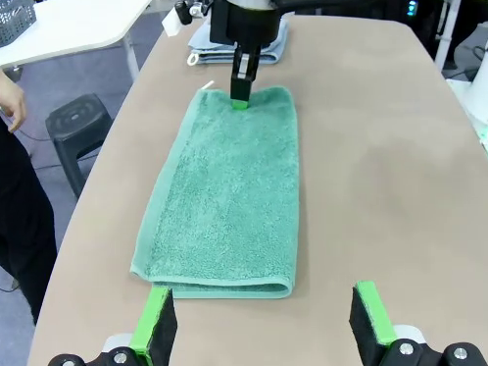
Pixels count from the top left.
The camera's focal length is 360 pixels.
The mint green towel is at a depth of 43.3 cm.
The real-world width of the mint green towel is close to 18.2 cm.
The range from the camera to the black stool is 131.2 cm.
